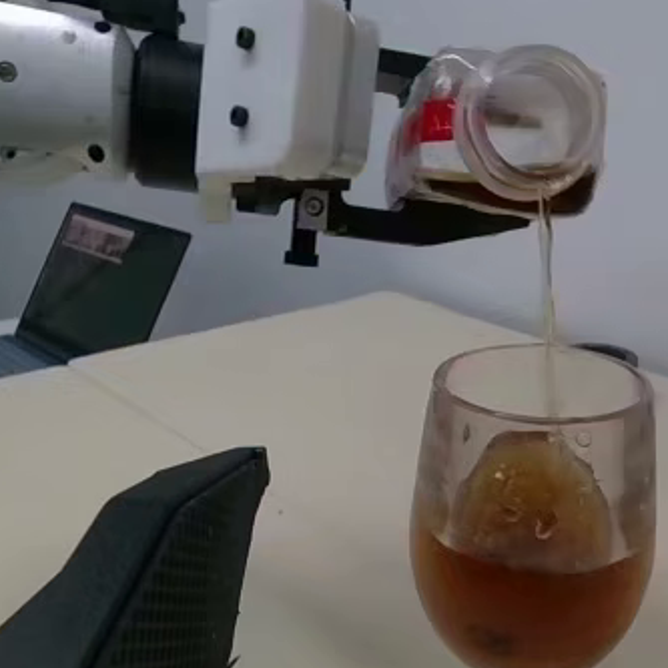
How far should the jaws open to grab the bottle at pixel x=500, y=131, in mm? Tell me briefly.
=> Edge to edge, the bottle at pixel x=500, y=131 spans 44 millimetres.
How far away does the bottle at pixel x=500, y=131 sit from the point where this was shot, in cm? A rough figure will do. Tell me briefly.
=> The z-distance from the camera to the bottle at pixel x=500, y=131 is 21 centimetres.
